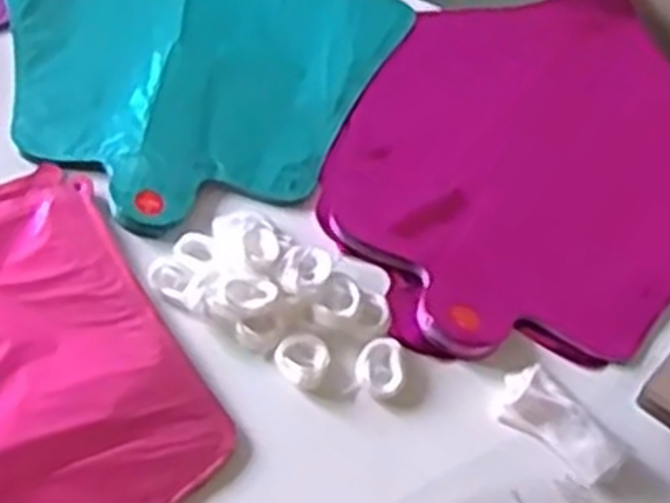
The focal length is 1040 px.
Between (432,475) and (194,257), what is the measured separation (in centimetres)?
15.8

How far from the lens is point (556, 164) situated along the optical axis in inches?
22.96

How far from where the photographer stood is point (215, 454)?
0.465 m

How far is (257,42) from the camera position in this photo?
611mm

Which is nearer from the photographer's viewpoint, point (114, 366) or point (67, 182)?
point (114, 366)

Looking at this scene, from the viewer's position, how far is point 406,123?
1.943ft

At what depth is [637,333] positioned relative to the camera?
551mm

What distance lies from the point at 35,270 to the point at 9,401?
0.238 feet

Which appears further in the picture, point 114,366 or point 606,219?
point 606,219

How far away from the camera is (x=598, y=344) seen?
53.9 cm

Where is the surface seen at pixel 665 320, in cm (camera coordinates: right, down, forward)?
(16.3, 3.6, 55.9)

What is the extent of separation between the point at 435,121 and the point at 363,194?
6.6 centimetres

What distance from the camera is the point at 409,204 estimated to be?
56.0 centimetres

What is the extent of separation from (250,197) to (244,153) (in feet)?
0.089

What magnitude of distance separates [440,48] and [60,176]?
235 mm

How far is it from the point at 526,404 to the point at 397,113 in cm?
18.5

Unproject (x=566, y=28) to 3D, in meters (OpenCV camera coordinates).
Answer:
(0.129, -0.127, 0.642)

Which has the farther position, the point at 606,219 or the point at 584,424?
the point at 606,219

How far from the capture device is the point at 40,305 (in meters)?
0.489

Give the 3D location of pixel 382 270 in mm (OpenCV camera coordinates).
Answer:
(22, 11, 549)

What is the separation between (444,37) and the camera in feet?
2.085
